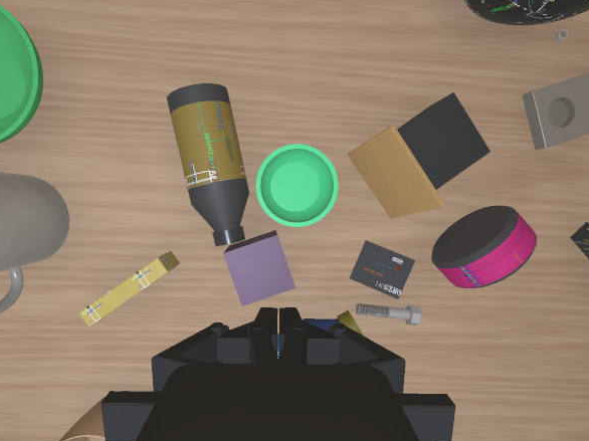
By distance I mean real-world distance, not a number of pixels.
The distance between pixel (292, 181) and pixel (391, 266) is 139 mm.
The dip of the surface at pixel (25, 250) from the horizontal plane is 90°.
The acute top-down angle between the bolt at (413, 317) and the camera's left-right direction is 8°.
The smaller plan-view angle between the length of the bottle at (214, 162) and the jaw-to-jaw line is 78°.
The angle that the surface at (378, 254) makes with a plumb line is 79°.
